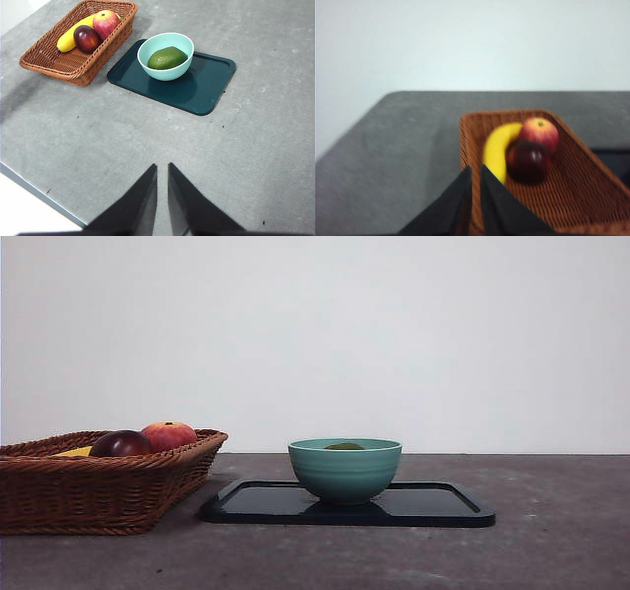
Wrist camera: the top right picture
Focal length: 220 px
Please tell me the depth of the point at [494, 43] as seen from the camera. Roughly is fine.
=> I'd say 69 cm.
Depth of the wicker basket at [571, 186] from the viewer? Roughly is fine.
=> Depth: 34 cm.
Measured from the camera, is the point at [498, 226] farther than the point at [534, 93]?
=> no
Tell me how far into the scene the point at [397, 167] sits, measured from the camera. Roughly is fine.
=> Maybe 40 cm.
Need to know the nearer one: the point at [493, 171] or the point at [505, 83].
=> the point at [493, 171]
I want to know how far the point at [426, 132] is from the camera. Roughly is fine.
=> It's roughly 51 cm from the lens.
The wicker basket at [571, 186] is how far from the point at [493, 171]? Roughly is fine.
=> Roughly 12 cm in a straight line.
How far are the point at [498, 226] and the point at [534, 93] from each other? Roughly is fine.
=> 70 cm or so.
